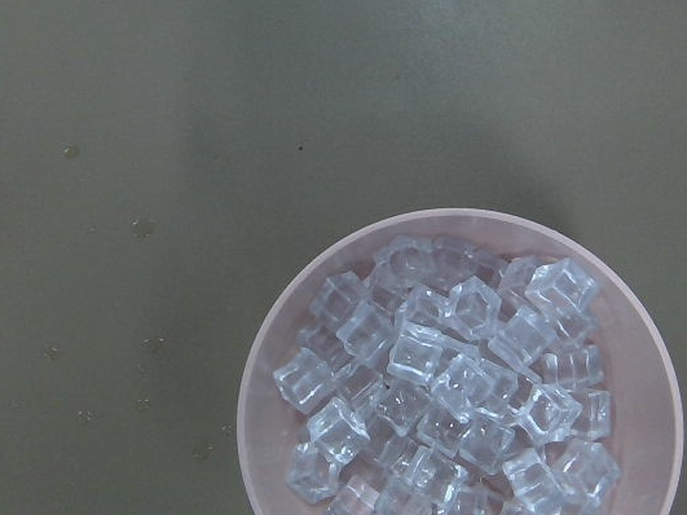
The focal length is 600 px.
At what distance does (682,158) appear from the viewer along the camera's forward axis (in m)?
0.35

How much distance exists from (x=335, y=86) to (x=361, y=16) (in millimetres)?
46

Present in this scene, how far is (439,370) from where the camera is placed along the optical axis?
29.5cm

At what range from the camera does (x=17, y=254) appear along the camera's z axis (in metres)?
0.39

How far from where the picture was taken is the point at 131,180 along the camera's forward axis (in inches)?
15.08

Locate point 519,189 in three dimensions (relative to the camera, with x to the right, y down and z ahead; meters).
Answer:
(0.107, -0.041, 0.360)

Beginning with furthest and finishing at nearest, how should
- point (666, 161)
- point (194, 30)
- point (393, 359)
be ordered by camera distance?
point (194, 30), point (666, 161), point (393, 359)

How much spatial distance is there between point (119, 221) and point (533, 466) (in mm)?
283

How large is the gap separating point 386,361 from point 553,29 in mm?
224

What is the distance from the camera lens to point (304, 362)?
0.31m

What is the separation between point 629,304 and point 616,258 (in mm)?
100

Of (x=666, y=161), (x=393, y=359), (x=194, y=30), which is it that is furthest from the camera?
(x=194, y=30)

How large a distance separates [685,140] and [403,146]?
0.17 metres

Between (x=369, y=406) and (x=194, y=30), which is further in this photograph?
(x=194, y=30)

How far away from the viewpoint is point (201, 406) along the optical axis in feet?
1.24

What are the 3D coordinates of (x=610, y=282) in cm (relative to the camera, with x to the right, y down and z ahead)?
(11.9, 1.1, 26.4)

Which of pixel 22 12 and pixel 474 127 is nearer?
pixel 474 127

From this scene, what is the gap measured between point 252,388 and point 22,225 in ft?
0.70

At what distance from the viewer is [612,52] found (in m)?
0.35

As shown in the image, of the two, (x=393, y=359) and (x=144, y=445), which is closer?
(x=393, y=359)

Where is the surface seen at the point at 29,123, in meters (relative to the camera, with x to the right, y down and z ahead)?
(-0.202, -0.086, 0.389)

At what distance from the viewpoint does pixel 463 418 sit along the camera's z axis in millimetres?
291

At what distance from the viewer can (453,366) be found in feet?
0.96
